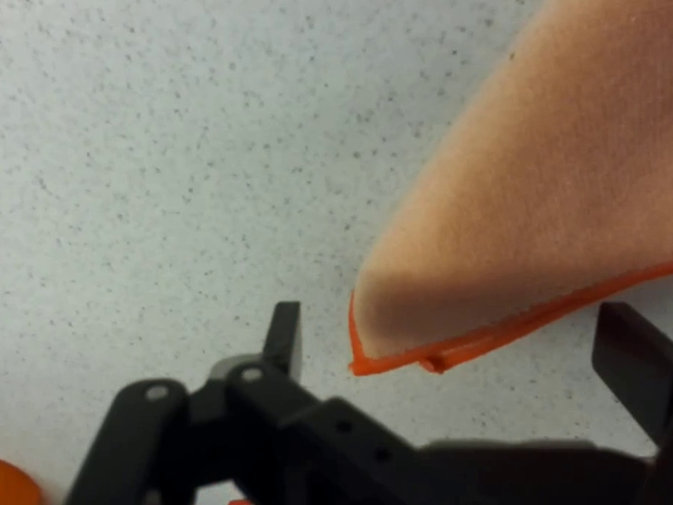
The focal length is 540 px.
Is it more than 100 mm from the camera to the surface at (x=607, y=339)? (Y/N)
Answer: Y
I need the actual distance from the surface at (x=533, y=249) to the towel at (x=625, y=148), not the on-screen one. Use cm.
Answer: 3.9 cm
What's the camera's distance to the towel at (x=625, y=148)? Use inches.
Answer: 6.1 in
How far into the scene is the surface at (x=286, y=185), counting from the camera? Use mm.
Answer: 200 mm
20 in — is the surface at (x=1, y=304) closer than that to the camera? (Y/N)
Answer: Y
